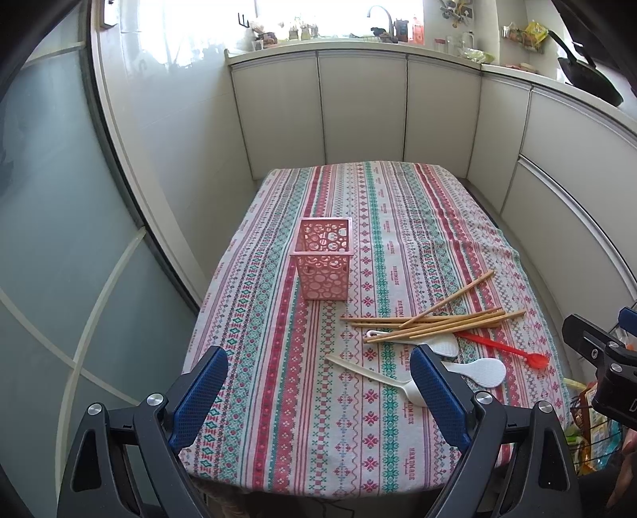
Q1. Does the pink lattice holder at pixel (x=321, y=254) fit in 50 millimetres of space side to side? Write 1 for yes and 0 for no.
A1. 0

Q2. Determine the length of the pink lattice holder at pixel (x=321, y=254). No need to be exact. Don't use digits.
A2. one hundred twenty millimetres

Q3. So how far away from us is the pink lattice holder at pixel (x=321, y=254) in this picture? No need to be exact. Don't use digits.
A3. two hundred ninety-four millimetres

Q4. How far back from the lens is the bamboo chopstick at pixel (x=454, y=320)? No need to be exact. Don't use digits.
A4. three hundred twenty millimetres

